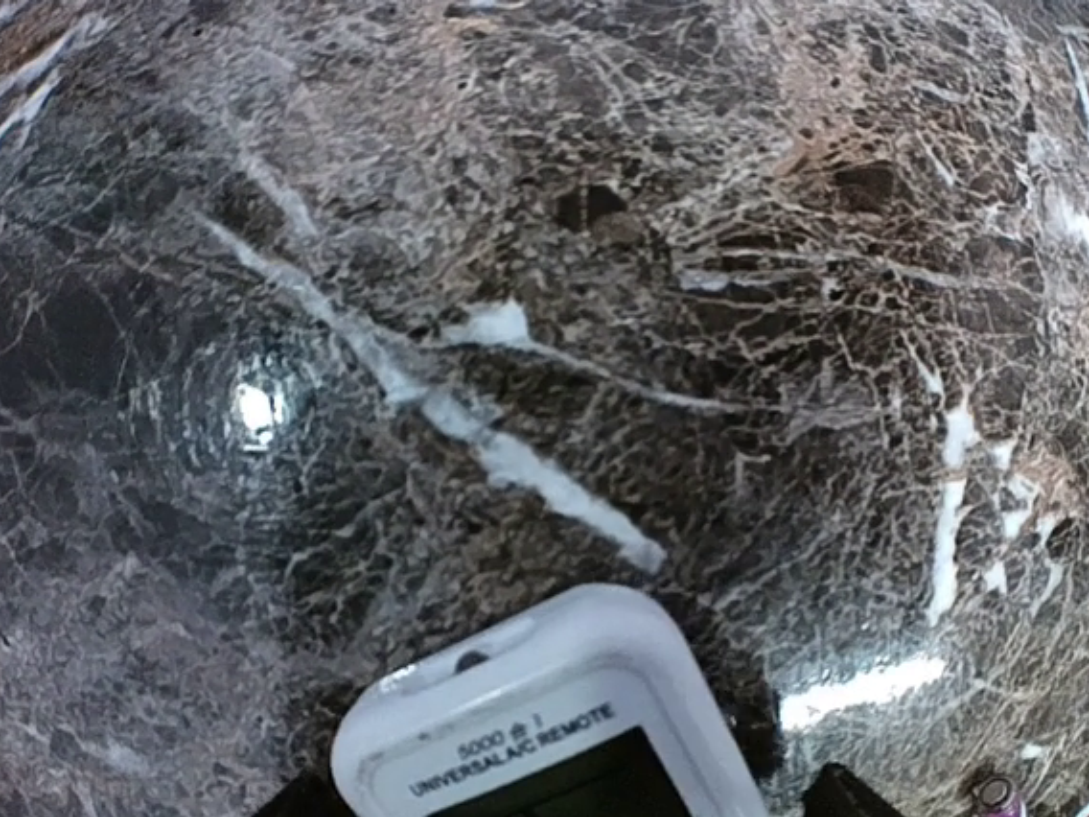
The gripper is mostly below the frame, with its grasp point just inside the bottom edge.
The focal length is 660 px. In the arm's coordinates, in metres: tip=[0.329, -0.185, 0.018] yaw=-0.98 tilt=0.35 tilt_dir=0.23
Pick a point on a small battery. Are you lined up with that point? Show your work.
Small battery: pixel (1001, 804)
Going straight down, the gripper lands at: (573, 811)
Error right in the image ≈ 0.090 m
Error up in the image ≈ -0.019 m
Image right, in the arm's axes = (cos(yaw), sin(yaw)) = (cos(-0.98), sin(-0.98)) = (0.557, -0.830)
Image up, in the arm's axes = (-sin(yaw), cos(yaw)) = (0.830, 0.557)
Move = error right × image right + error up × image up = 0.090 × (0.557, -0.830) + (-0.019) × (0.830, 0.557) = (0.034, -0.085) m
Target = tip + move = (0.329, -0.185) + (0.034, -0.085) = (0.363, -0.270) m
Length of the move = √(0.034² + (-0.085)²) = 0.092 m
Lined up (within 0.02 m)? 0.092 ≥ 0.02, so no
